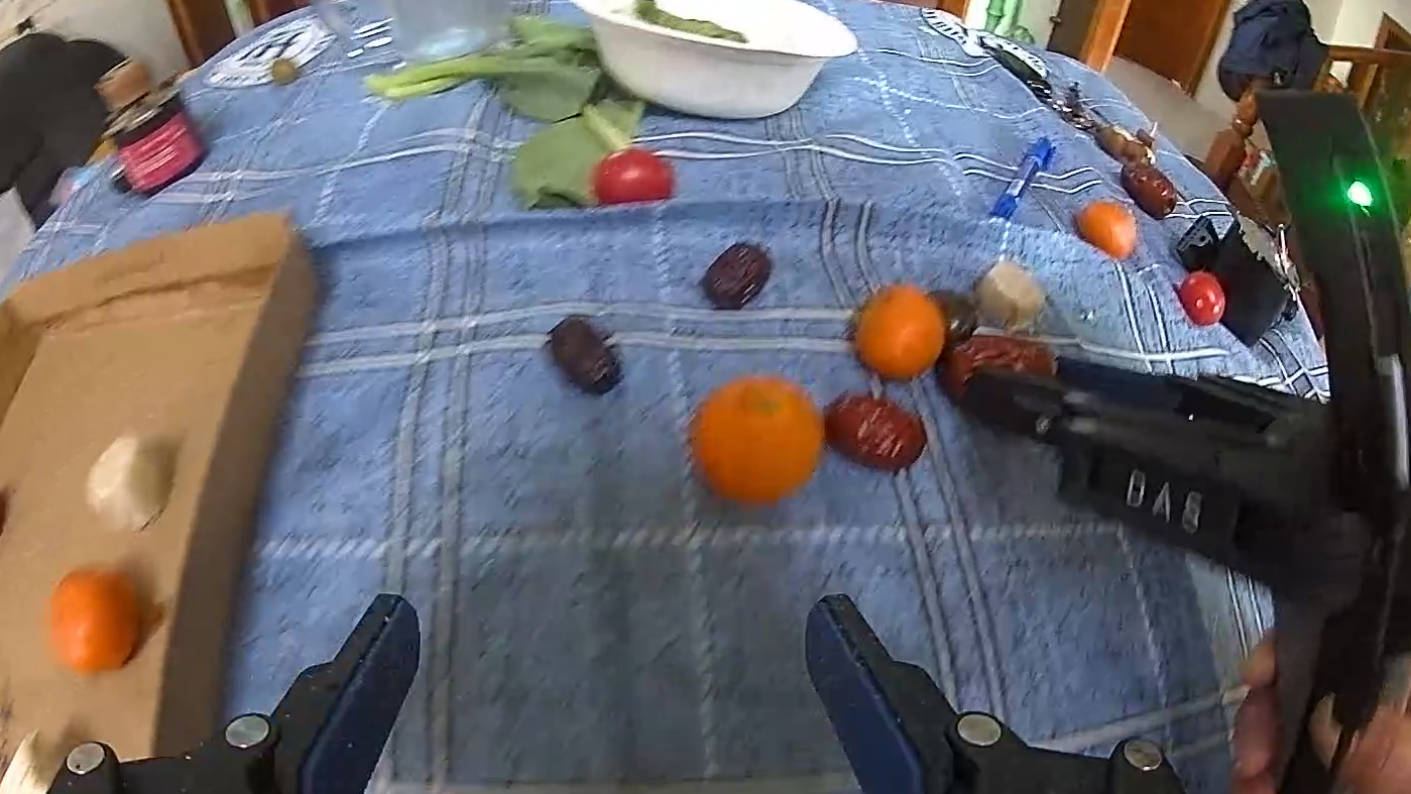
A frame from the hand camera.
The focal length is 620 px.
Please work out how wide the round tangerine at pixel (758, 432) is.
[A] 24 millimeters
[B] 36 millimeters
B
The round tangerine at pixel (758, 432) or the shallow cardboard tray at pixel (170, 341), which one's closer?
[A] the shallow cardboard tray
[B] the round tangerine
B
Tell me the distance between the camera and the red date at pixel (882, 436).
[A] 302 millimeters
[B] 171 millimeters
B
